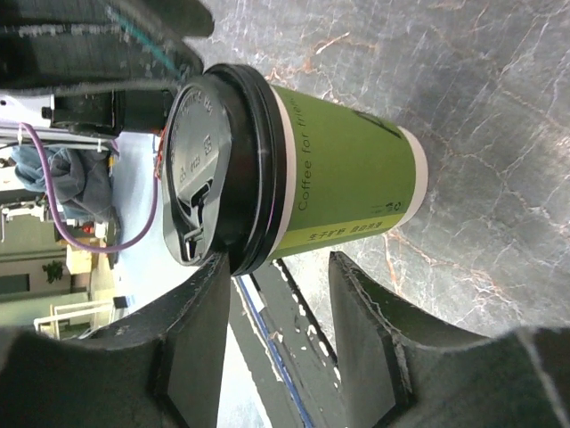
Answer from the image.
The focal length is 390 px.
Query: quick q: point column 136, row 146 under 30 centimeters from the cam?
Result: No
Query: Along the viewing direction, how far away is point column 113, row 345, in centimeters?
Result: 6 centimeters
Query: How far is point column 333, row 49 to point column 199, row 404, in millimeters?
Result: 239 millimeters
